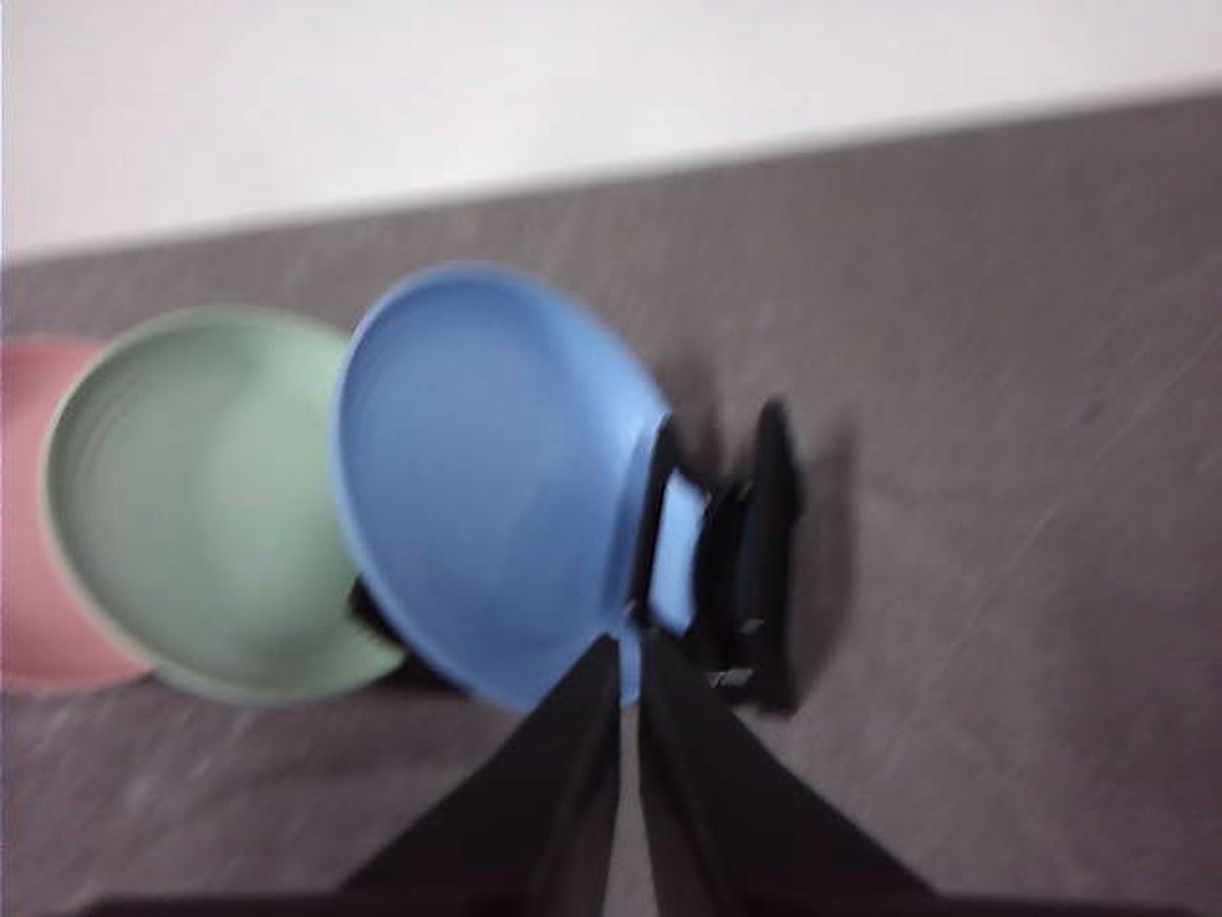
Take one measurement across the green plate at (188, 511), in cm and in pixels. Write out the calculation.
Physical span ~ 18.3 cm
Edges: (174, 315), (243, 699)
Span in the image = sqrt((243 - 174)**2 + (699 - 315)**2) = 390 px
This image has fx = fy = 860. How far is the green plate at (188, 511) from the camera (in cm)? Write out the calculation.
Distance from the camera = focal length * physical span / span in the image = 860 * 18.3 / 390 = 40.4 cm
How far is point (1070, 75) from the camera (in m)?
0.59
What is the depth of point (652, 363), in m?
0.54
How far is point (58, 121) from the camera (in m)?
0.76
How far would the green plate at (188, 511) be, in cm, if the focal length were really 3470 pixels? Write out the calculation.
Distance from the camera = focal length * physical span / span in the image = 3470 * 18.3 / 390 = 162.8 cm
